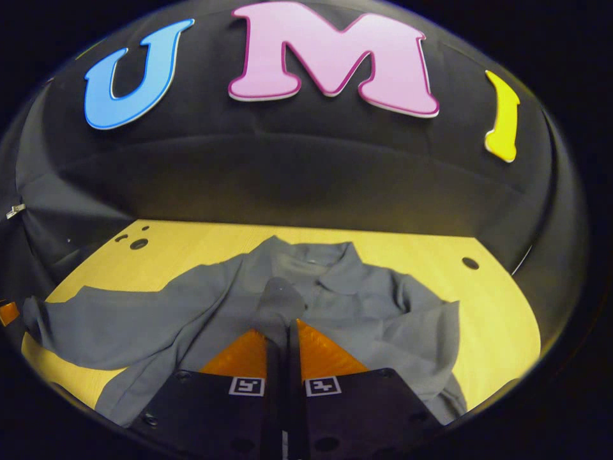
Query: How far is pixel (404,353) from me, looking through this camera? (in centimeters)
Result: 19.1 cm or so.
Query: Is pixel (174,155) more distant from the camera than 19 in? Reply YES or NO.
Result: NO.
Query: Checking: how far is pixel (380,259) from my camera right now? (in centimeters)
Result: The camera is 43.2 cm from pixel (380,259).
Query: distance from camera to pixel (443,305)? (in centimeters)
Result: Pixel (443,305) sits about 26.0 cm away.
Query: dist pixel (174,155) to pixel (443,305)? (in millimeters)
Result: roughly 607 mm
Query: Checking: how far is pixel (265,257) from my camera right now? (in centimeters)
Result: Close to 38.9 cm.
